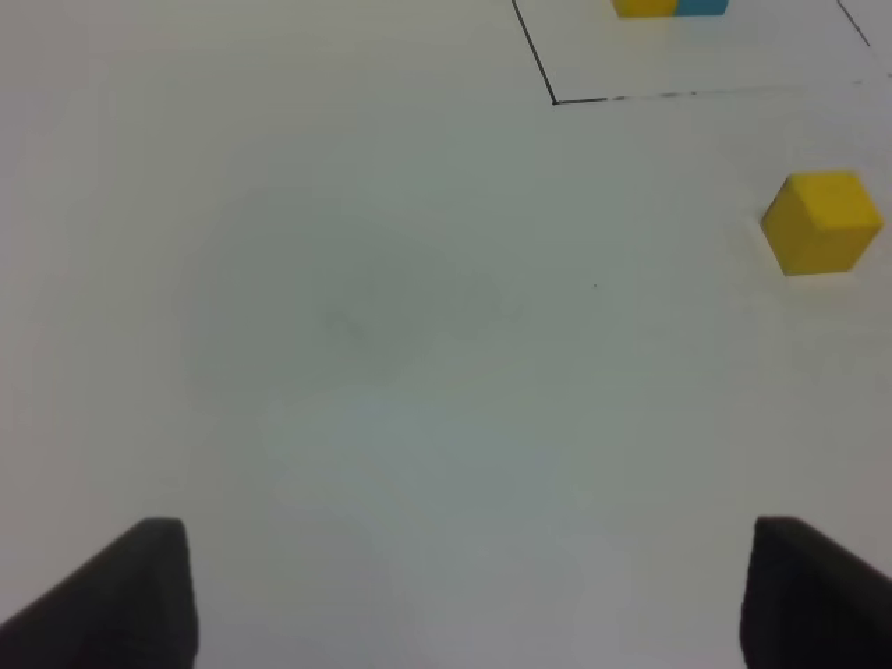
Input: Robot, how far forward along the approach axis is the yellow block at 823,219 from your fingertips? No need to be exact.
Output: About 32 cm along the axis.
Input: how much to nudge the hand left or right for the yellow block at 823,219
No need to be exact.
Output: 19 cm right, roughly.
